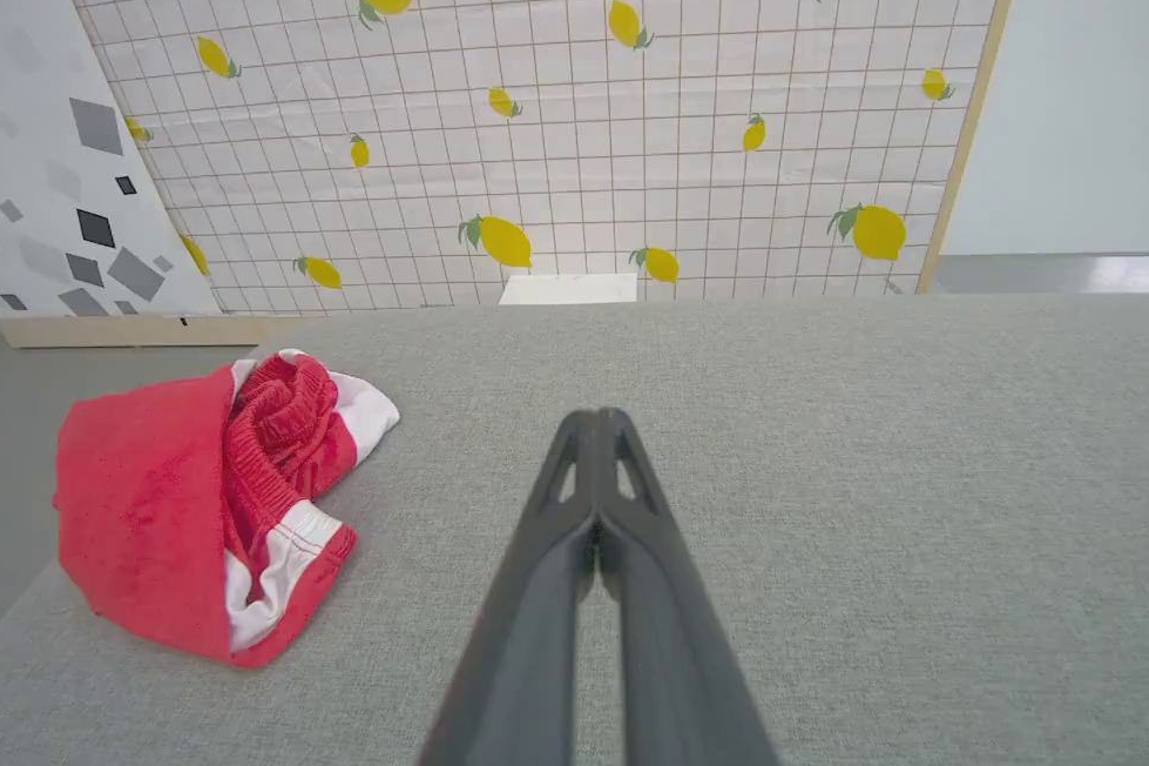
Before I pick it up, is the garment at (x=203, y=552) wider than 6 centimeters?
yes
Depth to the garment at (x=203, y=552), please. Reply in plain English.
Along the camera's viewing axis, the garment at (x=203, y=552) is 22.5 centimeters out.
